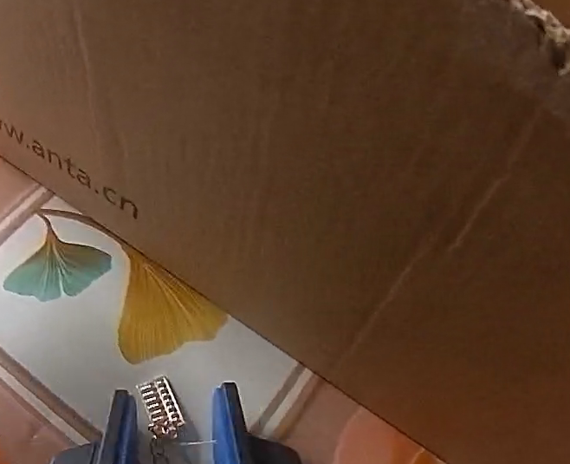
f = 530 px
distance camera to the point at (84,433) (inches) = 5
which nearer the point at (375,116) vs the point at (84,364) = point at (375,116)
depth to the point at (521,127) (inches) = 2
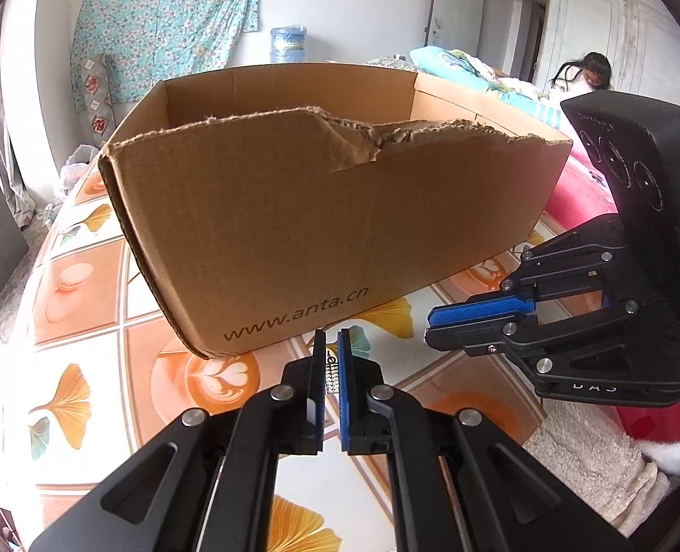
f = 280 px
distance camera to the point at (450,41) (inches) = 74
which nearer the point at (229,182) vs the point at (495,109) = point at (229,182)
depth to the point at (458,44) (inches) = 76
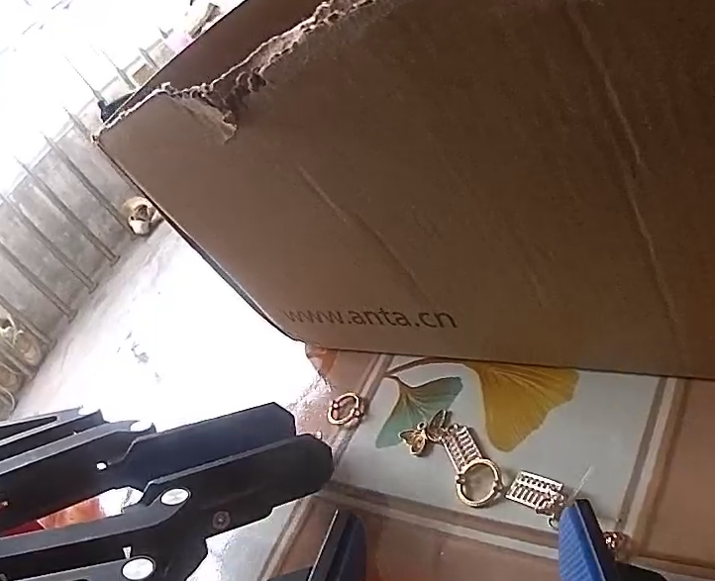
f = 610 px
distance camera to the point at (393,324) (inches) = 7
which nearer the point at (119,400) vs the point at (570,456) = point at (570,456)
depth to the point at (174,374) (inches) = 11
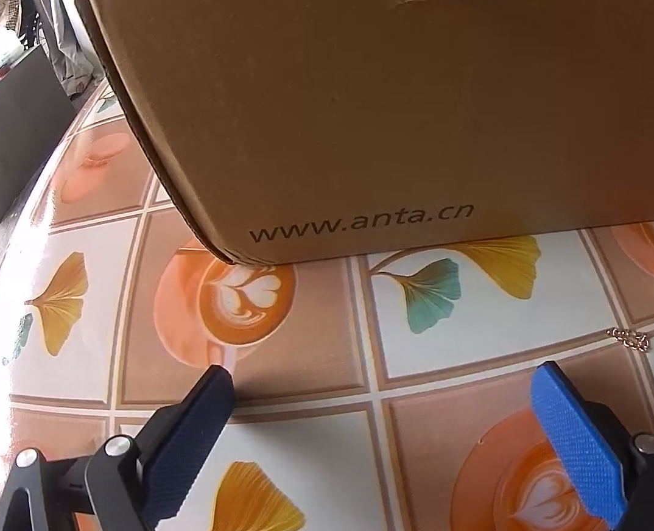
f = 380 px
distance camera to the point at (246,485) (inches) = 4
which nearer the point at (181,111) vs the point at (85,253) = point at (181,111)
depth to the point at (508,329) (inches) = 5
